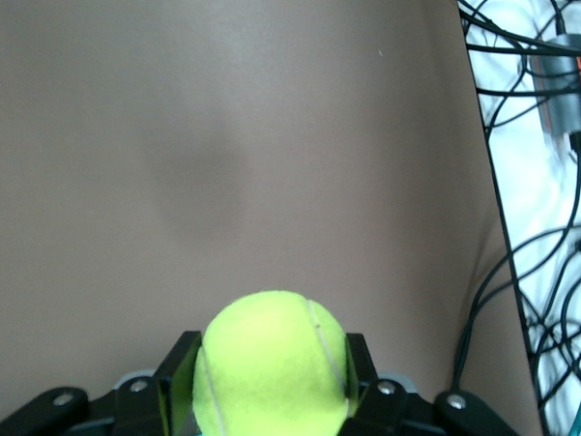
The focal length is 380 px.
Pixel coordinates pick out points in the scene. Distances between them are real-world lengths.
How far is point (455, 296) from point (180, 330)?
25.5 cm
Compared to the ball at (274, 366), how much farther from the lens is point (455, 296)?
21.8 cm
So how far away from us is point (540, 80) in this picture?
36.5 cm
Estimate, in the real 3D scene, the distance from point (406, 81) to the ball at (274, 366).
29.9 cm
